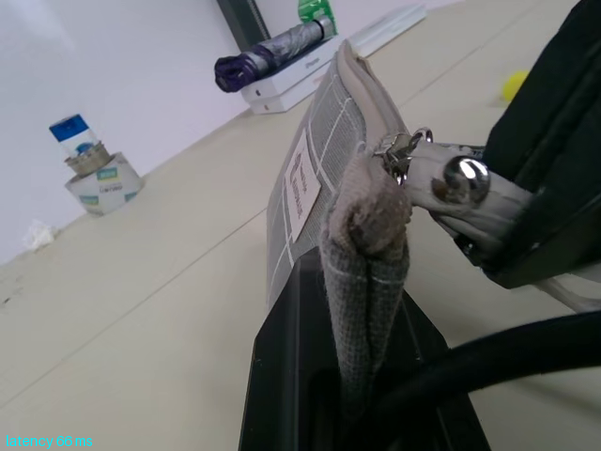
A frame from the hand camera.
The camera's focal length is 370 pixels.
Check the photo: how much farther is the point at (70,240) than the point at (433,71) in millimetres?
The extra depth of the point at (70,240) over the point at (433,71) is 82 millimetres.
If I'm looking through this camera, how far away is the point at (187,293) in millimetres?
As far as I can tell, the point at (187,293) is 279 millimetres from the camera.
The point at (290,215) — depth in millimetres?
The point at (290,215) has a depth from the camera of 145 millimetres.
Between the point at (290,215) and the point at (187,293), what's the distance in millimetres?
Measured point to point, the point at (290,215) and the point at (187,293) are 166 millimetres apart.
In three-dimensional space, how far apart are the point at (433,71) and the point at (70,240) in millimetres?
In the real scene, the point at (433,71) and the point at (70,240) are separated by 527 millimetres, point to point.
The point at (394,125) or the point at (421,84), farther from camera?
Looking at the point at (394,125) and the point at (421,84), the one further back is the point at (421,84).
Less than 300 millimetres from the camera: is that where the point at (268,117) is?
nope
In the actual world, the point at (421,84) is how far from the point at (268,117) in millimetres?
The actual distance between the point at (421,84) and the point at (268,117) is close to 256 millimetres.
